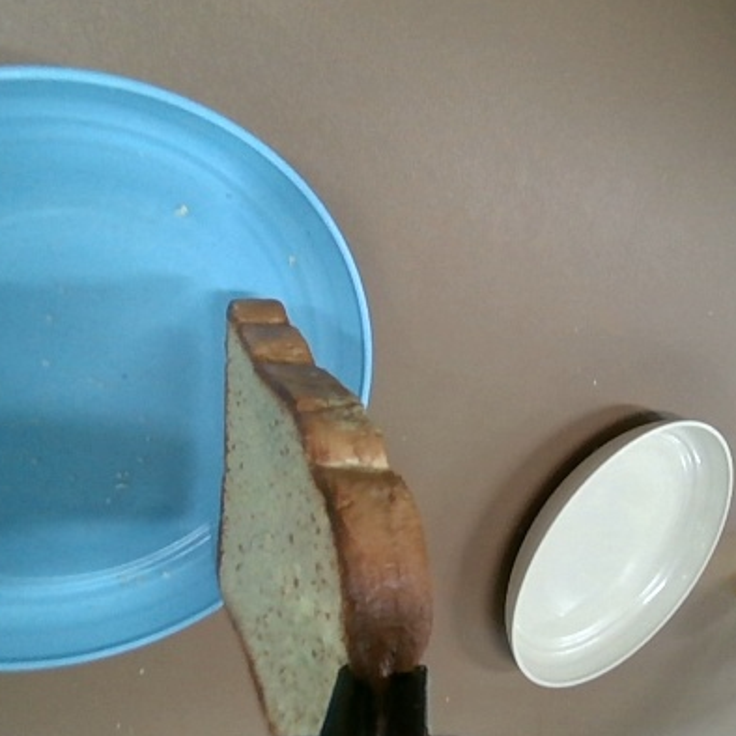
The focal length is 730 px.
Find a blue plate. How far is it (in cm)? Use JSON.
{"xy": [43, 234], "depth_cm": 21.7}
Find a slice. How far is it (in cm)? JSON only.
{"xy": [327, 589], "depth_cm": 15.3}
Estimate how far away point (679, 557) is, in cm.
53.4
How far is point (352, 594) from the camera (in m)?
0.145
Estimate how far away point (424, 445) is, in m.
0.358
